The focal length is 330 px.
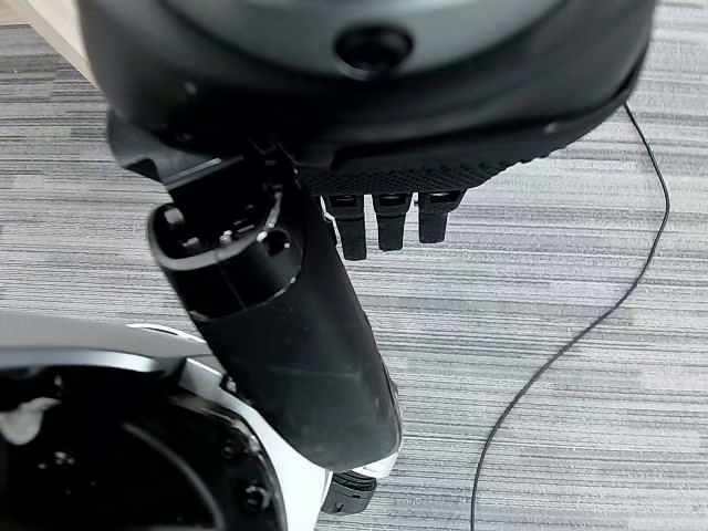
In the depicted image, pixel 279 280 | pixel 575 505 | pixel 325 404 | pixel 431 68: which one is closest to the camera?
pixel 431 68

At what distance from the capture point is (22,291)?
682 mm

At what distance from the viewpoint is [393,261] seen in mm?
639

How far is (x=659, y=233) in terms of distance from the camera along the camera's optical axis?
610 millimetres

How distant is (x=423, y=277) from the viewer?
631 millimetres

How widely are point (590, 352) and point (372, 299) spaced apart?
0.396 metres

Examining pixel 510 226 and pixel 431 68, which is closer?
pixel 431 68

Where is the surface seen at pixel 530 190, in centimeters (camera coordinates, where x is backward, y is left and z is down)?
(-64.0, -33.8, -16.3)

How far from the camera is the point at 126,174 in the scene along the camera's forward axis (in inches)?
27.66

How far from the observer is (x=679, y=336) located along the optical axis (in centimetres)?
58.5

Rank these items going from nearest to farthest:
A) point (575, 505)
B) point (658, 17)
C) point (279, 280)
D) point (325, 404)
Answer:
point (279, 280) < point (325, 404) < point (575, 505) < point (658, 17)

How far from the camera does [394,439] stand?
0.421 ft

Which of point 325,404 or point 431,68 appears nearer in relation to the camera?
point 431,68

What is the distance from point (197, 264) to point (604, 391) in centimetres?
72.2

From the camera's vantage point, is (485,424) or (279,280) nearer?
(279,280)

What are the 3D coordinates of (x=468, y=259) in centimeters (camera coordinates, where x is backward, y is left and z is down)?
(-63.0, -21.7, -3.2)

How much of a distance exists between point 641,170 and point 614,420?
46.1cm

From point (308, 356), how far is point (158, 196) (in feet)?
2.420

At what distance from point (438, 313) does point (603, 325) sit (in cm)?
29.0

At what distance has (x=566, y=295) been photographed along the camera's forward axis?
609 millimetres

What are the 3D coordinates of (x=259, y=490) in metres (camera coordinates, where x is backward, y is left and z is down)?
(-0.135, 0.038, 0.087)

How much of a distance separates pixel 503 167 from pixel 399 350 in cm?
57.0

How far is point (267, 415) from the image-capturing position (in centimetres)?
10.2
